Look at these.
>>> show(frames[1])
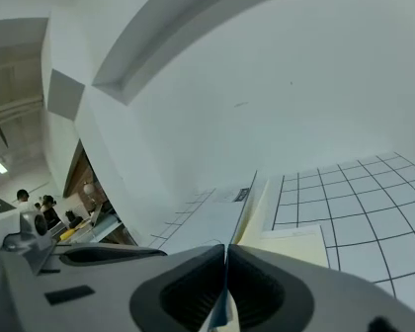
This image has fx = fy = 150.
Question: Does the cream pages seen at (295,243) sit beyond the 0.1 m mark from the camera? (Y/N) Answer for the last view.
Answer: Y.

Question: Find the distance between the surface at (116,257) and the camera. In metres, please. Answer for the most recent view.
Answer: Approximately 0.118 m.

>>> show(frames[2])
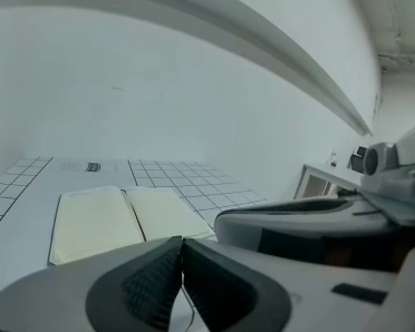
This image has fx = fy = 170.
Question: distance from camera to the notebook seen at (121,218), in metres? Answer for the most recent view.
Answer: Its depth is about 0.303 m.

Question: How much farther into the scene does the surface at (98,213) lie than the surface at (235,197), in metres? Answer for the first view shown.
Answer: Estimated 0.528 m.

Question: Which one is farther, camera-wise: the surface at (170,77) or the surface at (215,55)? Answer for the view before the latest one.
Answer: The surface at (170,77) is further away.

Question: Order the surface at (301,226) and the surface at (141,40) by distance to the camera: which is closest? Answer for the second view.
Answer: The surface at (301,226), it seems.

